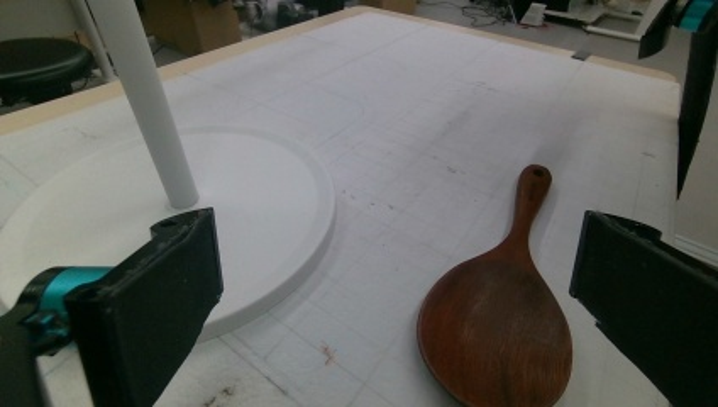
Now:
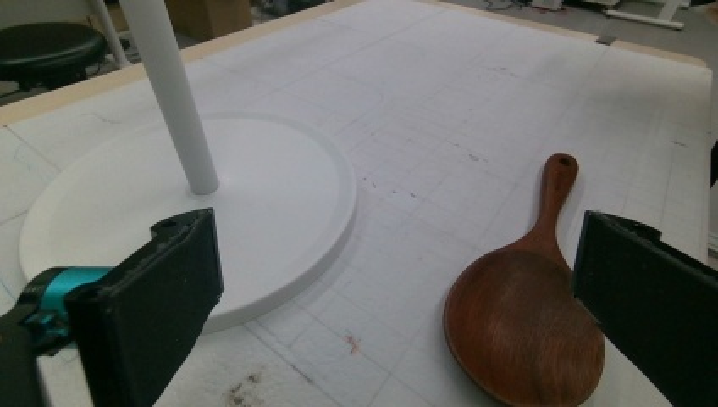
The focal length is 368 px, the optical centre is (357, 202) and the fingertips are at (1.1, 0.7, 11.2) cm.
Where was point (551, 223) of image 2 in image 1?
[524, 232]
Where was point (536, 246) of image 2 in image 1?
[509, 255]
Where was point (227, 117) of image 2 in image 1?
[210, 132]
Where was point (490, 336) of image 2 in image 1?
[462, 344]
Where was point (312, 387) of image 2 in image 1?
[286, 399]
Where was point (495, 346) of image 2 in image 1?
[467, 354]
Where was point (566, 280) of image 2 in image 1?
[538, 287]
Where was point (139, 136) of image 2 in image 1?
[119, 151]
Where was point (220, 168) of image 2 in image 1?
[200, 182]
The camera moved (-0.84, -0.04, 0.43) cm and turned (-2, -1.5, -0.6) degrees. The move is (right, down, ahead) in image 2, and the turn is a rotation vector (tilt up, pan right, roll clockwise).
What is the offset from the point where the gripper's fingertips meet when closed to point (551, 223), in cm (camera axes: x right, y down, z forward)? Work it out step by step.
Same point in image 1: (524, 232)
Lens distortion: small
With the camera's turn undone = (524, 232) rotated by (2, 1.5, 0.6) degrees = (535, 221)
Disparity in x = 535 - 551 = -16 px
Pixels from centre = 535 - 357 = 178 px
Depth = (focal length × move right - pixels from centre × move ahead) / disparity = (368 × (-0.84) - 178 × 0.43) / (-16) = (-309.12 - 76.54) / (-16) = -385.66 / (-16) = 24.1 cm
Right of the camera = (x - centre x) × depth / focal length = (551 - 357) × 24.1 / 368 = 12.7 cm
Down from the camera = (y - centre y) × depth / focal length = (223 - 202) × 24.1 / 368 = 1.4 cm
Offset = (right, down, depth) - fingertips = (12.7, 1.4, 24.1) - (1.1, 0.7, 11.2) = (11.6, 0.7, 12.9) cm
If I closed now, would that point be between the fingertips? no
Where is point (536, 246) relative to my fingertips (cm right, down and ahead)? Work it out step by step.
Same point in image 1: (509, 255)
Lens distortion: small
With the camera's turn undone = (509, 255) rotated by (2, 1.5, 0.6) degrees = (519, 244)
Disparity in x = 519 - 536 = -17 px
Pixels from centre = 519 - 357 = 162 px
Depth = (focal length × move right - pixels from centre × move ahead) / disparity = (368 × (-0.84) - 162 × 0.43) / (-17) = (-309.12 - 69.66) / (-17) = -378.78 / (-17) = 22.3 cm
Right of the camera = (x - centre x) × depth / focal length = (536 - 357) × 22.3 / 368 = 10.8 cm
Down from the camera = (y - centre y) × depth / focal length = (246 - 202) × 22.3 / 368 = 2.7 cm
Offset = (right, down, depth) - fingertips = (10.8, 2.7, 22.3) - (1.1, 0.7, 11.2) = (9.7, 2.0, 11.1) cm
If I closed now, would that point be between the fingertips? no
